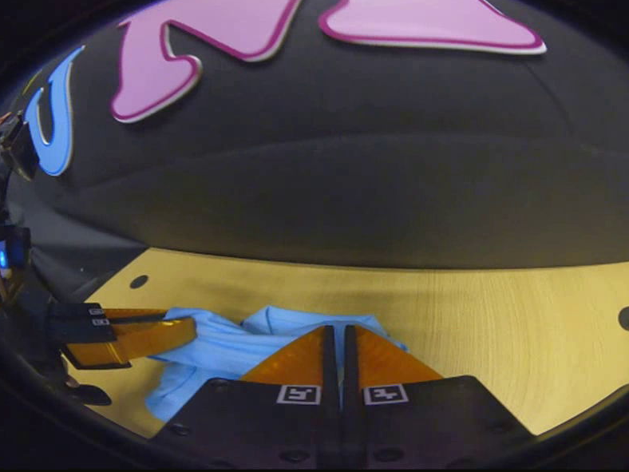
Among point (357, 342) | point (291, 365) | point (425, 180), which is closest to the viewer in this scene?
point (291, 365)

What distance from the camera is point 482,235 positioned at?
0.229m

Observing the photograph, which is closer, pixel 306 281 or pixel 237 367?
pixel 237 367

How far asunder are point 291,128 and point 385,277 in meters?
0.266

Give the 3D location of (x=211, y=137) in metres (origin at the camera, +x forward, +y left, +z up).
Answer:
(0.202, 0.104, 0.109)

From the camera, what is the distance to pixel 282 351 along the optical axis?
0.109 metres

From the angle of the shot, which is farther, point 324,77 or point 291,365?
point 324,77

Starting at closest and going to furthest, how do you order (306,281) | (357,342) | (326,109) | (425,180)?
(357,342)
(326,109)
(425,180)
(306,281)

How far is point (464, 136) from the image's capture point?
0.475 ft

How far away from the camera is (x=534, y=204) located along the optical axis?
0.538 feet

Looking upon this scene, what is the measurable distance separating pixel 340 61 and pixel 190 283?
44.9 cm

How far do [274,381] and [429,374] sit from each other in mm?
64

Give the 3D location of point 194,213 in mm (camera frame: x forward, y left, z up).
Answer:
(330, 183, 39)

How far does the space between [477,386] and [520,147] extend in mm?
200

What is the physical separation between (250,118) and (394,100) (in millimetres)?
118

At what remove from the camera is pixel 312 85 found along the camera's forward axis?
0.140 meters

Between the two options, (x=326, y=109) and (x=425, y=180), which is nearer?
(x=326, y=109)

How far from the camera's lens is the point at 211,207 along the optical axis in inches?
12.10

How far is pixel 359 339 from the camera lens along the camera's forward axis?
0.120 m

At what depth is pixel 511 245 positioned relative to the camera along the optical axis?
0.227 meters

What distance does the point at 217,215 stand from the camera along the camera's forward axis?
0.321 metres

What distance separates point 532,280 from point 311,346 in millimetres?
348

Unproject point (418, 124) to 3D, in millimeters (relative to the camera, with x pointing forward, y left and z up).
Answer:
(151, -76, 96)
